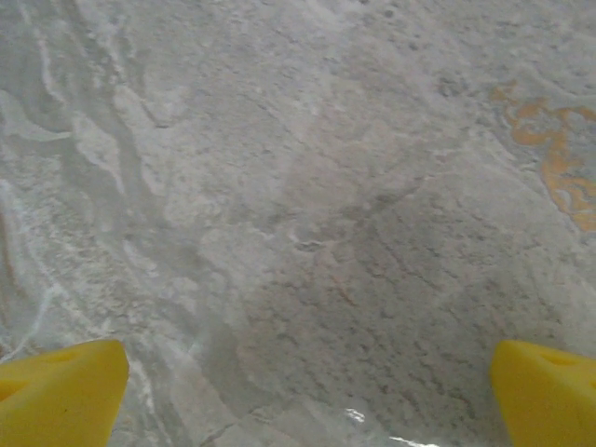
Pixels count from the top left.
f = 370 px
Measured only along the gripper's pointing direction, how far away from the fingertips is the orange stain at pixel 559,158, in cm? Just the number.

2.4

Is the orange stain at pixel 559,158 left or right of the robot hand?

right

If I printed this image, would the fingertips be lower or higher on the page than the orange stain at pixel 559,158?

lower

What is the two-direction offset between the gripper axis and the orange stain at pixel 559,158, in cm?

6.5 to the right, then 4.6 up

